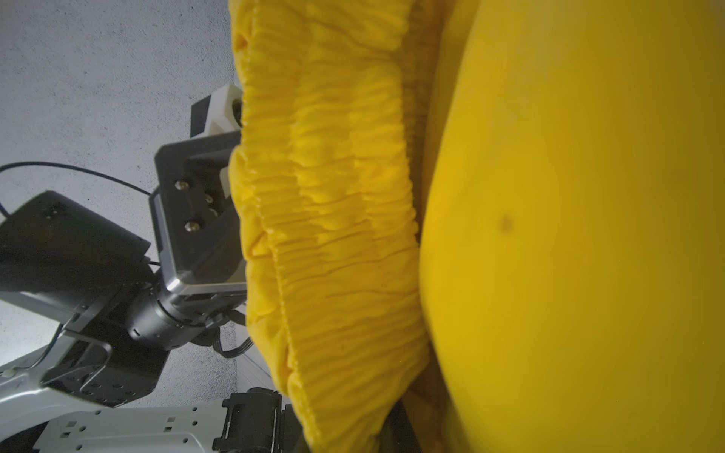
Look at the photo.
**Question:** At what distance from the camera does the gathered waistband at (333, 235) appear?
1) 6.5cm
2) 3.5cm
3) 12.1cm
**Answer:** 1)

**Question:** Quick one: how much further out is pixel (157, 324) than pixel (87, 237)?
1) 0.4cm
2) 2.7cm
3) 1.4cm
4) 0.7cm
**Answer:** 2)

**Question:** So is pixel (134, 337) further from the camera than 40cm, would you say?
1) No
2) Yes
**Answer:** 1)

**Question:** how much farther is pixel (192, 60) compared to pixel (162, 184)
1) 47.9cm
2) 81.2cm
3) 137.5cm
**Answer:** 1)

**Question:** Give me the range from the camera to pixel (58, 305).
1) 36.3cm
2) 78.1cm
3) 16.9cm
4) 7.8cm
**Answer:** 3)

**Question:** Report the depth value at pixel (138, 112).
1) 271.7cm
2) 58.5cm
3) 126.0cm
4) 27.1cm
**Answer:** 2)

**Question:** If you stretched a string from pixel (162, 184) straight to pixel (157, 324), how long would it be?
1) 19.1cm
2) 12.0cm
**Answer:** 2)

